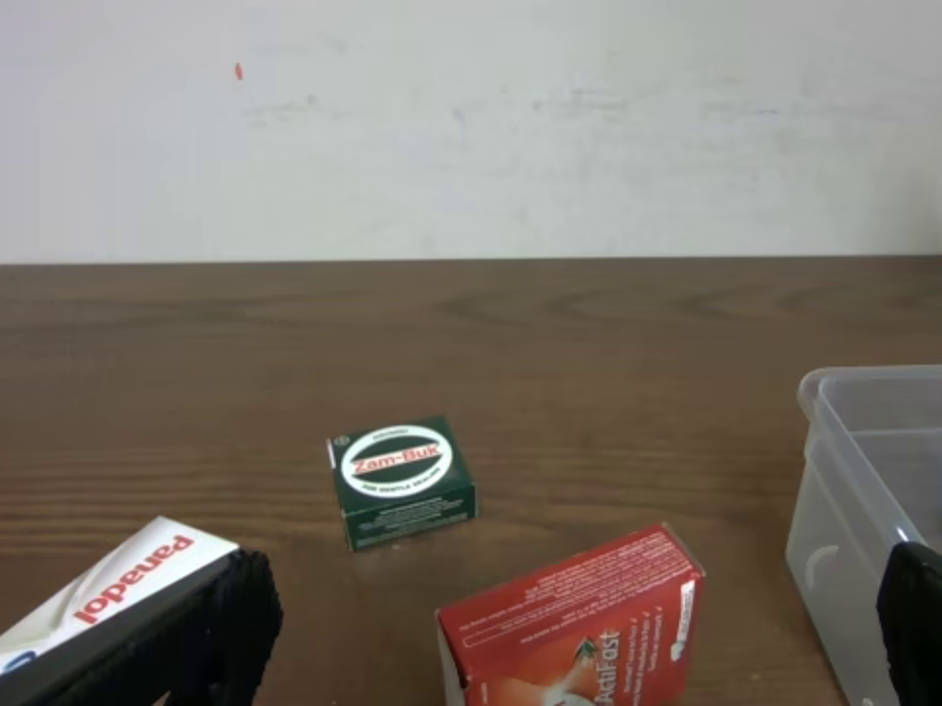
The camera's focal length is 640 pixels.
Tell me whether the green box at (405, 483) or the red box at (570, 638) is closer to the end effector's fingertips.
The red box
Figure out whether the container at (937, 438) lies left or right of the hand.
Right
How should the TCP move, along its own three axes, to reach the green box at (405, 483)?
7.8 cm left, 12.3 cm down and 18.3 cm forward
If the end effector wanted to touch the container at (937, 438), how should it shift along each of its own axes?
16.9 cm right, 8.8 cm down and 17.0 cm forward
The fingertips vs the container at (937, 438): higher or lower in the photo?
Lower
